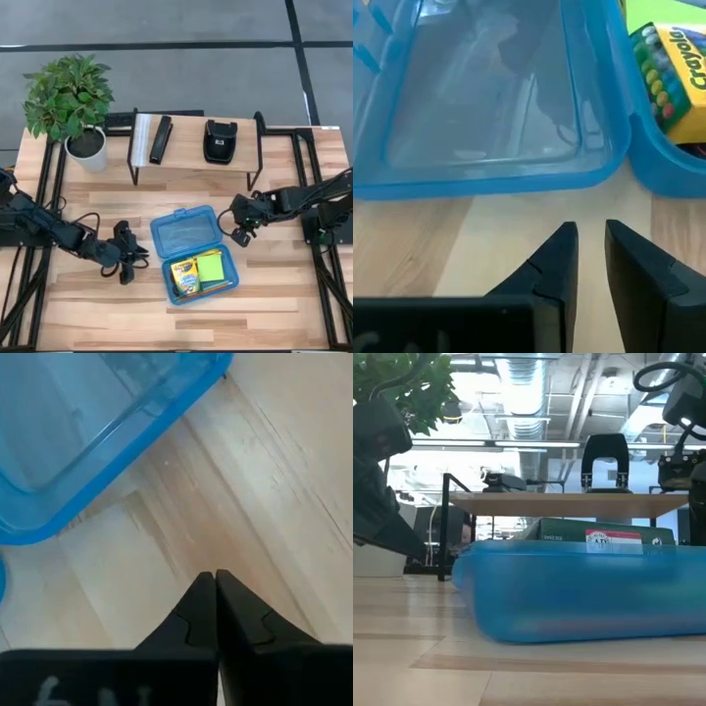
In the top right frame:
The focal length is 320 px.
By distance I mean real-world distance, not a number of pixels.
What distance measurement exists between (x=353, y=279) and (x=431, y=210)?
0.128ft

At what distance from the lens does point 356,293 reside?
12.5 cm

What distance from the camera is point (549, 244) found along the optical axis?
8.4cm

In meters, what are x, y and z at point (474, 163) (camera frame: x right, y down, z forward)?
(-0.026, -0.006, 0.160)

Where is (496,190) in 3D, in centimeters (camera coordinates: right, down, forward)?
(-1.5, 0.7, 15.2)

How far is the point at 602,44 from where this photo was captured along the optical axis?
191mm

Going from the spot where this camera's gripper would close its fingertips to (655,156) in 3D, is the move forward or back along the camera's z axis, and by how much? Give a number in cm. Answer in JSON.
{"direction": "forward", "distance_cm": 3.1}

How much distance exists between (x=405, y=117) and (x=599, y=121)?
0.106 metres

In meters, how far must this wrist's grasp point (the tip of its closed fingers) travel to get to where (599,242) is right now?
0.040

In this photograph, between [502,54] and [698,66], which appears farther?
[502,54]

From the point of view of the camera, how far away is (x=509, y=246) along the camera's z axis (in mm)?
140

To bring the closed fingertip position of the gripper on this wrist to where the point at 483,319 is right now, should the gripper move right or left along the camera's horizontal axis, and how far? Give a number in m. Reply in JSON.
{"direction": "left", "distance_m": 0.026}

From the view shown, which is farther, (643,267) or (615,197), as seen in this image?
(615,197)

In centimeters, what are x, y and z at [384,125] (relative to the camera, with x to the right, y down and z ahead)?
(-7.3, -2.6, 16.9)

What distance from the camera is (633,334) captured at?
0.075m

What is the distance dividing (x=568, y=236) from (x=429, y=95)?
0.131 meters

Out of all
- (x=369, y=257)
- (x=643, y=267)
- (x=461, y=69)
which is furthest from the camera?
(x=461, y=69)

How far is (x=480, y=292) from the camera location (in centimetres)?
12.8

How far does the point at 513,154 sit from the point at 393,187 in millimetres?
58

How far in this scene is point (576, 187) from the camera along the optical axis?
15.8cm

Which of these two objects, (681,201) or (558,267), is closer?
(558,267)

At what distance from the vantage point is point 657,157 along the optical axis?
0.138 meters

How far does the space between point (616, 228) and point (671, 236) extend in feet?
0.229

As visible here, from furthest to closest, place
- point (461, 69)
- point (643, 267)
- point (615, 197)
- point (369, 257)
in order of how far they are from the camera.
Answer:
point (461, 69) > point (615, 197) > point (369, 257) > point (643, 267)

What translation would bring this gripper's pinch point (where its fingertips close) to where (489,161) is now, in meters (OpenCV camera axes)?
(-0.040, -0.028, 0.054)

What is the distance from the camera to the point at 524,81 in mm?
198
